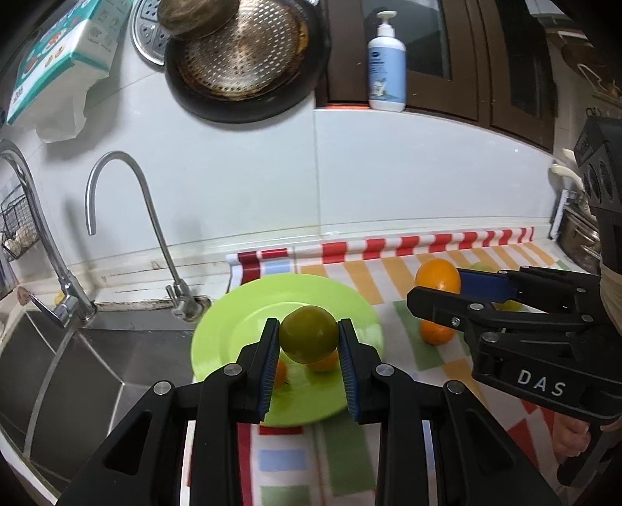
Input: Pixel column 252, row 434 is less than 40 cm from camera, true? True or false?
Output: True.
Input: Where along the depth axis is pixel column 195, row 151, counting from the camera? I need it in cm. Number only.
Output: 29.7
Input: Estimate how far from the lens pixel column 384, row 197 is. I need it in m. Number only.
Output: 0.372
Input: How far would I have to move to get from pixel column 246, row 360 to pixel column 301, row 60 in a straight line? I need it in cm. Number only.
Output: 31.1
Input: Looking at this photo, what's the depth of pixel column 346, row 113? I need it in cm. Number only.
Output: 29.1
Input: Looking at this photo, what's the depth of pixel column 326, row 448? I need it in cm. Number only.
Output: 16.5
